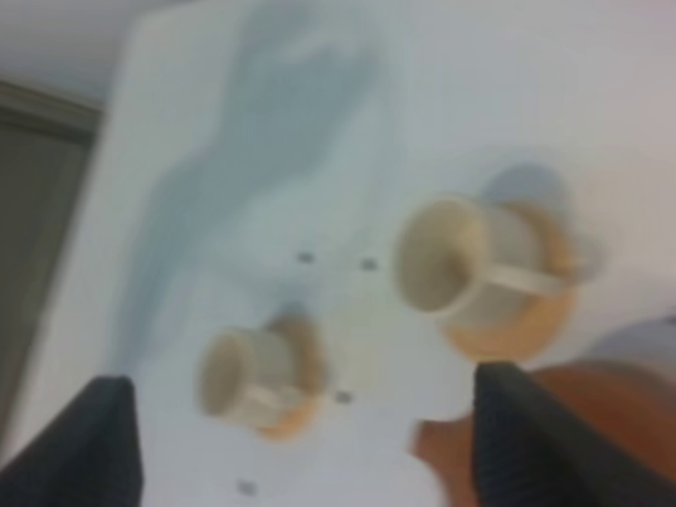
gripper aperture needed for the white teacup at (492, 261) in cm?
5.9 cm.
What's the depth of the white teacup at (492, 261) in this frame in cm?
29.8 cm.
